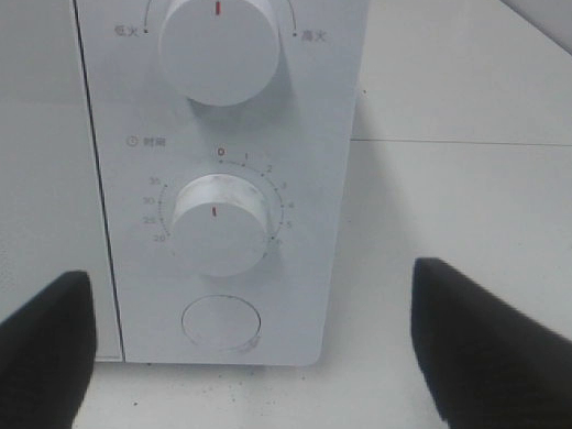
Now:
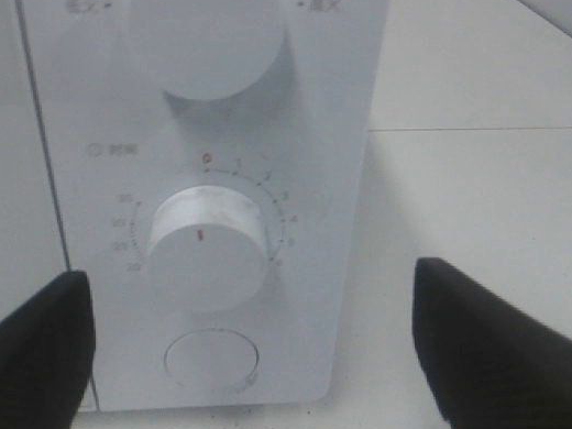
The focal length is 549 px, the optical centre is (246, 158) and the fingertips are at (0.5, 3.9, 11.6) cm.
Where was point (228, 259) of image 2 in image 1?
[236, 233]
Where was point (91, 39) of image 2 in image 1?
[133, 56]
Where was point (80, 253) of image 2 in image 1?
[118, 225]
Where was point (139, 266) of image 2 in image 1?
[164, 237]
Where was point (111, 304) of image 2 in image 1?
[140, 268]
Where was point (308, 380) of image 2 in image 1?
[302, 346]
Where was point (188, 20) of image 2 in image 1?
[206, 46]
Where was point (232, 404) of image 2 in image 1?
[237, 363]
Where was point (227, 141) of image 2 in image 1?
[237, 139]
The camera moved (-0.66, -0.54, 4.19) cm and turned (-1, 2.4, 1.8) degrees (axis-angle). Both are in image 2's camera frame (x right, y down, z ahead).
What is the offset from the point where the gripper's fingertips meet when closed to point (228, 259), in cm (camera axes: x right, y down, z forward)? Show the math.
Same point in image 1: (236, 233)
Lens distortion: small
Without the rotation = (236, 233) rotated by (1, -2.4, -1.8) degrees = (215, 224)
Disparity in y = 224 - 259 = -35 px
Pixels from centre = 224 - 158 = 66 px
Depth = (focal length × move down - pixels from centre × move ahead) / disparity = (549 × (-0.54) - 66 × 4.19) / (-35) = (-296.46 - 276.54) / (-35) = -573 / (-35) = 16.4 cm
Right of the camera = (x - centre x) × depth / focal length = (228 - 246) × 16.4 / 549 = -0.5 cm
Down from the camera = (y - centre y) × depth / focal length = (259 - 158) × 16.4 / 549 = 3.0 cm
Offset = (right, down, depth) - fingertips = (-0.5, 3.0, 16.4) - (0.5, 3.9, 11.6) = (-1.0, -0.9, 4.8) cm
Would closing now pinch that exact spot? no
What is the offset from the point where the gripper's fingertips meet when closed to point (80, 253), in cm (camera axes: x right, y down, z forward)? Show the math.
Same point in image 1: (118, 225)
Lens distortion: small
Without the rotation = (118, 225) rotated by (1, -2.4, -1.8) degrees = (96, 220)
Disparity in y = 220 - 253 = -33 px
Pixels from centre = 220 - 158 = 62 px
Depth = (focal length × move down - pixels from centre × move ahead) / disparity = (549 × (-0.54) - 62 × 4.19) / (-33) = (-296.46 - 259.78) / (-33) = -556.24 / (-33) = 16.9 cm
Right of the camera = (x - centre x) × depth / focal length = (80 - 246) × 16.9 / 549 = -5.1 cm
Down from the camera = (y - centre y) × depth / focal length = (253 - 158) × 16.9 / 549 = 2.9 cm
Offset = (right, down, depth) - fingertips = (-5.1, 2.9, 16.9) - (0.5, 3.9, 11.6) = (-5.6, -1.0, 5.3) cm
Would closing now pinch that exact spot? no
